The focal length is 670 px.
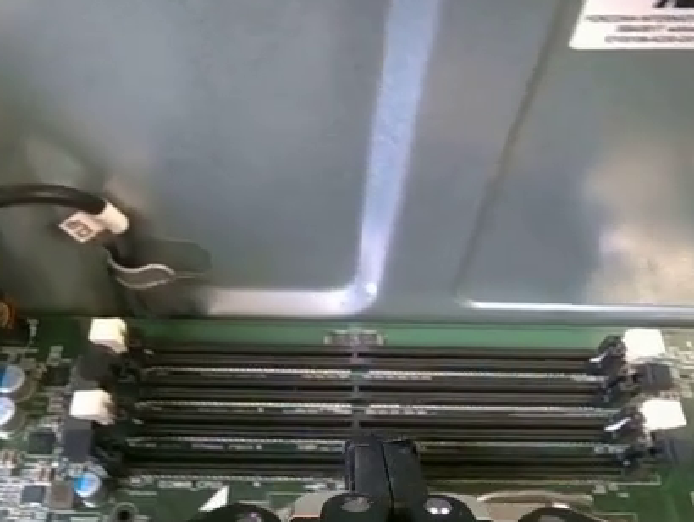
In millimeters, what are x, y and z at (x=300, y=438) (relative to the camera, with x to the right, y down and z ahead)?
(-13, 48, 180)

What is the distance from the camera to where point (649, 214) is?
16.1 centimetres

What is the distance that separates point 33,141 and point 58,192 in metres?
0.013

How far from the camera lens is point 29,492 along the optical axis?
16.8 centimetres

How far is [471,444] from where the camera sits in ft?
0.596

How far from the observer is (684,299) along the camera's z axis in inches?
7.69

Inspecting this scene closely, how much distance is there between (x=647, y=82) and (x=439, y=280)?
77mm

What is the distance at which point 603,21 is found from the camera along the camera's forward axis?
0.374ft

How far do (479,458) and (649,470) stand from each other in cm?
4.6

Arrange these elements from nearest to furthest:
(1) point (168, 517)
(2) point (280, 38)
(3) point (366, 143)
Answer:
(2) point (280, 38)
(3) point (366, 143)
(1) point (168, 517)

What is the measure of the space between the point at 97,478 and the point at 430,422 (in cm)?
8.8

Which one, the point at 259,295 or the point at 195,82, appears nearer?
the point at 195,82

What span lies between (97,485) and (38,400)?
35 millimetres

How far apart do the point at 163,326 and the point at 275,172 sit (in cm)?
7.1

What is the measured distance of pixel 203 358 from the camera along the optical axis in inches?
7.44

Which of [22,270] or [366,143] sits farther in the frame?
[22,270]

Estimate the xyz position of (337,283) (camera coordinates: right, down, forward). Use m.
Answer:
(-0.003, 0.007, 0.193)

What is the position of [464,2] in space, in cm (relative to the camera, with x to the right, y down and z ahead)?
(1.9, -4.3, 11.1)

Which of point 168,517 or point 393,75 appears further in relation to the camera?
point 168,517

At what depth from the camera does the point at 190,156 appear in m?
0.146

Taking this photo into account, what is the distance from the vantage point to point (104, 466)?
6.59 inches

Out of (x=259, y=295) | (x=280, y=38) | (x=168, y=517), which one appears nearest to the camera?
(x=280, y=38)

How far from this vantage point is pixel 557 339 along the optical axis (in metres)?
0.197
